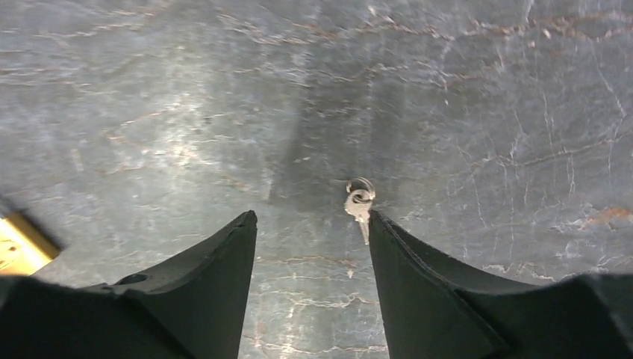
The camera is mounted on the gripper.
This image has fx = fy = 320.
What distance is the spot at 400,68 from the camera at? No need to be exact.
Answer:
approx. 15 cm
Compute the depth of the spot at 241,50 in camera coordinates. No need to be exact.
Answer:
approx. 14 cm
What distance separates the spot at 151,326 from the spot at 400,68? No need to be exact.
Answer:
approx. 14 cm
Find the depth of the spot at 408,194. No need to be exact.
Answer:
approx. 17 cm
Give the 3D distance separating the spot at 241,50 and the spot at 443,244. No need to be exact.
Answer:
approx. 15 cm
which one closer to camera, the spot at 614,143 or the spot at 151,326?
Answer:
the spot at 151,326
